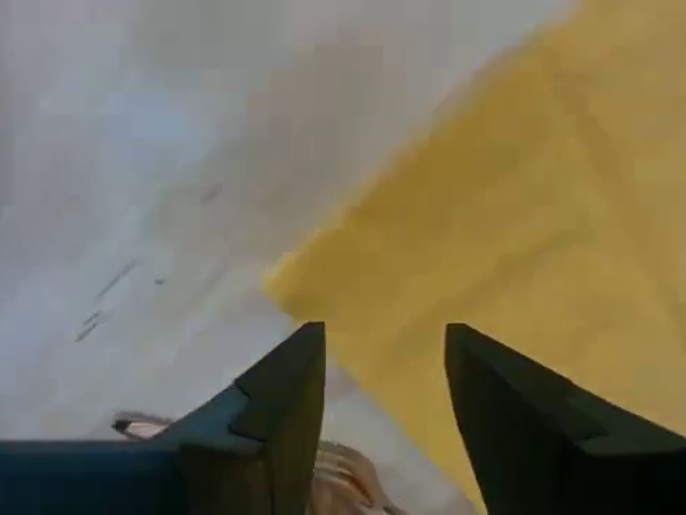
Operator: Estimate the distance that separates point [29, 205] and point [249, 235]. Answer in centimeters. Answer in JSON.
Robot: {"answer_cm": 6.7}
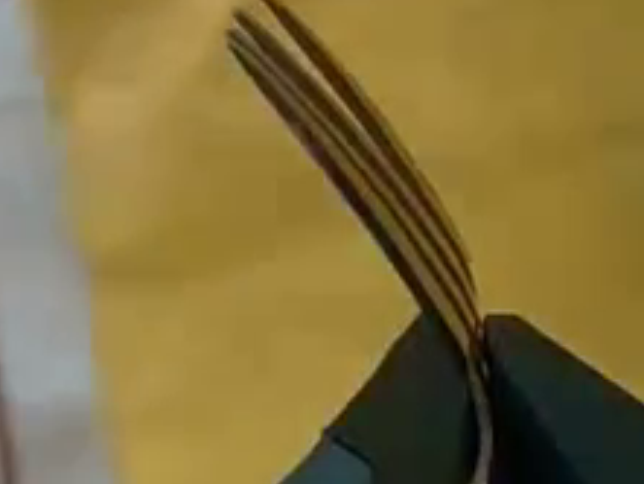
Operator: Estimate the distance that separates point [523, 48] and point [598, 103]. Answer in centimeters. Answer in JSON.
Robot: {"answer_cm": 1.5}
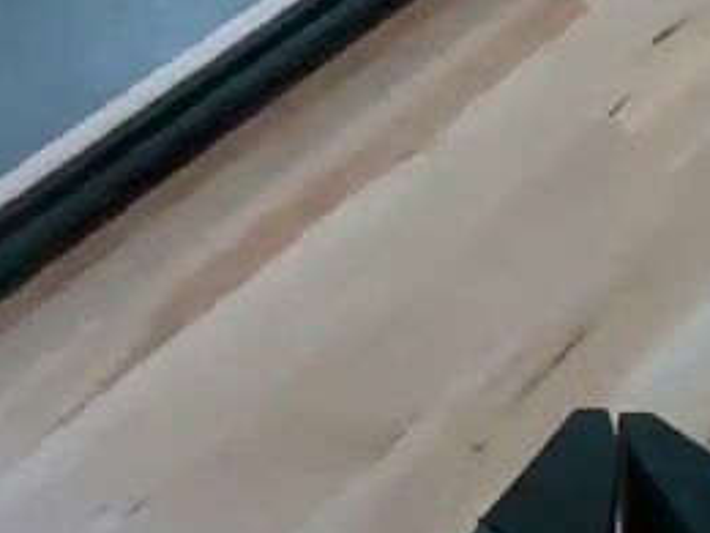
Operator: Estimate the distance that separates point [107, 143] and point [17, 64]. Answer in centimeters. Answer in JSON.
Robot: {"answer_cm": 116.2}
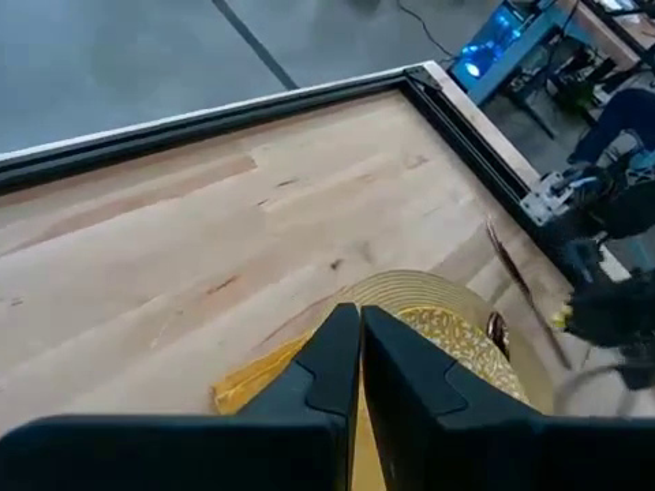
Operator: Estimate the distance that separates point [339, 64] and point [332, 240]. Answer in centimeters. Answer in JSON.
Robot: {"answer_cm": 207.7}
